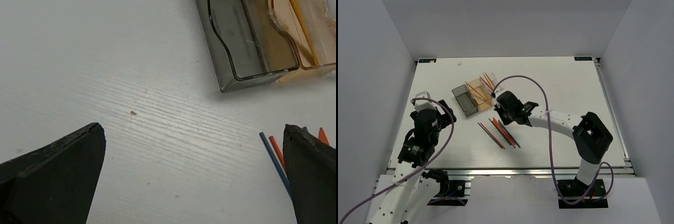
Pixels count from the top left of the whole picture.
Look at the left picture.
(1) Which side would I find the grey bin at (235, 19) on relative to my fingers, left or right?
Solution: Right.
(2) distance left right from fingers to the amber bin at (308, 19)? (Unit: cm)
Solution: About 15.1 cm right.
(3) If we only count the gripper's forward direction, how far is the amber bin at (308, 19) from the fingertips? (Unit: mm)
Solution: Approx. 290 mm.
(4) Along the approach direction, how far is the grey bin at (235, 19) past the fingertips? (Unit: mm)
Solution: Something like 269 mm.
